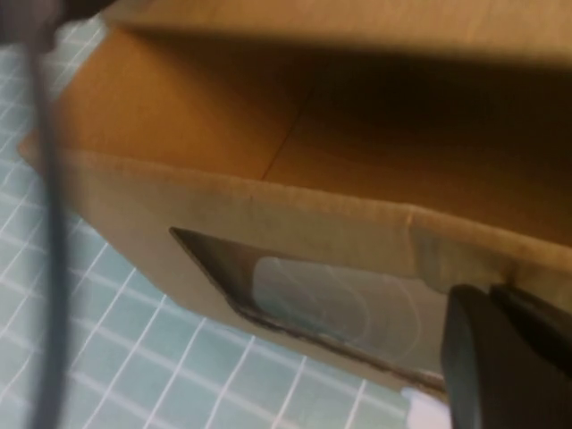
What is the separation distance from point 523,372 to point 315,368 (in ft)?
1.118

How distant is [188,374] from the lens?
1.435 ft

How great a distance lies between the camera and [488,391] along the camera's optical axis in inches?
2.89

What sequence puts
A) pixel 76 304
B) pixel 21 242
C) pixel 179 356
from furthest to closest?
1. pixel 21 242
2. pixel 76 304
3. pixel 179 356

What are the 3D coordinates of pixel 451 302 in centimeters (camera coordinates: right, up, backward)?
(3.5, -1.7, -11.0)

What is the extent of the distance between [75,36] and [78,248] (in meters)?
0.391

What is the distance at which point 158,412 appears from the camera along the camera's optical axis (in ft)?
1.400

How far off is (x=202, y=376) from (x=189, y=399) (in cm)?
2.0

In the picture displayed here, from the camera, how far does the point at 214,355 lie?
0.440 meters

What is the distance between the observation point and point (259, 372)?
1.377ft

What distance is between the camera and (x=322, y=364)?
1.342 ft

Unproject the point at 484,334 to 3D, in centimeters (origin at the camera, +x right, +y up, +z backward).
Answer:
(3.4, -1.9, -9.0)

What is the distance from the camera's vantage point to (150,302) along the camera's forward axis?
48.9 cm

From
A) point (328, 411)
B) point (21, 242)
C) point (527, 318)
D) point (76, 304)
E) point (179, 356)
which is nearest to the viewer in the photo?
point (527, 318)

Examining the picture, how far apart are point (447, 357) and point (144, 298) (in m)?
0.415

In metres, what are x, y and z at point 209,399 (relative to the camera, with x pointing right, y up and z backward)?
(-0.054, -0.139, -0.420)

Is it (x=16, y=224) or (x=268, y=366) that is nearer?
(x=268, y=366)

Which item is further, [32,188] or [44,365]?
[32,188]

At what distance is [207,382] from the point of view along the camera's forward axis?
428 millimetres

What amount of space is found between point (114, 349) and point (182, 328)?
0.210 ft

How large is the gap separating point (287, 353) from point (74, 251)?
0.262 m

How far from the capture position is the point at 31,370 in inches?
19.16
